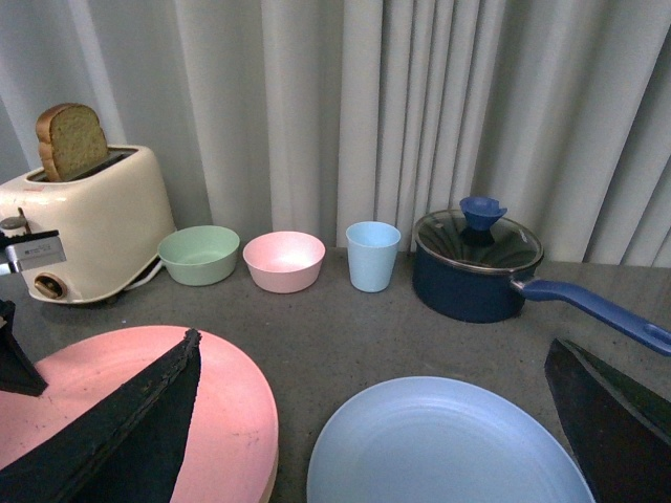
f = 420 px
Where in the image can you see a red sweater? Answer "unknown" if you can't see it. unknown
